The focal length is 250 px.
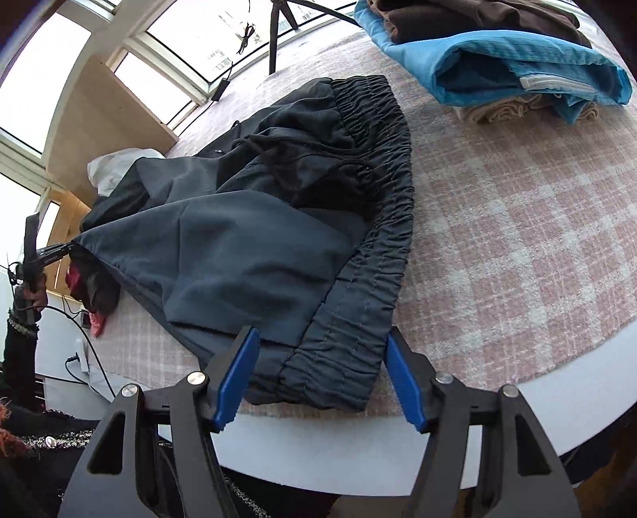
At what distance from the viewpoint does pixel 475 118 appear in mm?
165

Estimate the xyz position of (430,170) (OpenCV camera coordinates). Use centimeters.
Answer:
(9.6, -8.3, 18.3)

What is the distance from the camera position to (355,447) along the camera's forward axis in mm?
147

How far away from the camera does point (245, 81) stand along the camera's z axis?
0.445m

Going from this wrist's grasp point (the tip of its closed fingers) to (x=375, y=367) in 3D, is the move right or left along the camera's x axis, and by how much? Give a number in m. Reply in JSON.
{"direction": "right", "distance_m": 0.026}

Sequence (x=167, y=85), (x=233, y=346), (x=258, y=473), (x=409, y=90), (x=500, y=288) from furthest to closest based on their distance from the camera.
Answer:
(x=167, y=85) > (x=409, y=90) > (x=258, y=473) > (x=500, y=288) > (x=233, y=346)

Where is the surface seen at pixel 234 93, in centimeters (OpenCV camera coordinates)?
(-19.5, -40.7, 44.7)

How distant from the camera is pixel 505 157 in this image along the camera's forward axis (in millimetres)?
150

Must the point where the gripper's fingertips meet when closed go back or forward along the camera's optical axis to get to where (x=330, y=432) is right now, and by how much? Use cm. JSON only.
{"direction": "forward", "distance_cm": 3.0}

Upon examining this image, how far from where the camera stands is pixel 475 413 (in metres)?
0.057

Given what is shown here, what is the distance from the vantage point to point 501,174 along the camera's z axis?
0.150 meters

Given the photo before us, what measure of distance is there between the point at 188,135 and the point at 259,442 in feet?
2.095

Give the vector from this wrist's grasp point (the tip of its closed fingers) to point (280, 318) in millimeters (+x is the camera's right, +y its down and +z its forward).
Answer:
(-23, -6, 12)

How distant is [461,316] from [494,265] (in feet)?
0.145

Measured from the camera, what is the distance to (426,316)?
6.10 inches

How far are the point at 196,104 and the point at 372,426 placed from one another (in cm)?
75.6

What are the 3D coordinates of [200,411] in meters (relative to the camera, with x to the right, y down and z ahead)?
(-0.036, 0.045, 0.060)

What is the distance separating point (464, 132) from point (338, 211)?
0.149 m

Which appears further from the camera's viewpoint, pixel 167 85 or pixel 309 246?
pixel 167 85

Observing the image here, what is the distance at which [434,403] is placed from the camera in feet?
0.208

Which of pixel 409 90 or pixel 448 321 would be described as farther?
pixel 409 90

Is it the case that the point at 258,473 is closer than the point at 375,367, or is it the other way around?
the point at 375,367

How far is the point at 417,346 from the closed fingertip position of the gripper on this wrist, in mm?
72

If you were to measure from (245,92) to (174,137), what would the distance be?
0.213m

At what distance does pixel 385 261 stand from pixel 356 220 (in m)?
0.046

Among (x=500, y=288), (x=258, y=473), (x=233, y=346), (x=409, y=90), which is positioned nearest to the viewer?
(x=233, y=346)

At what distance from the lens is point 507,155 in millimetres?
149
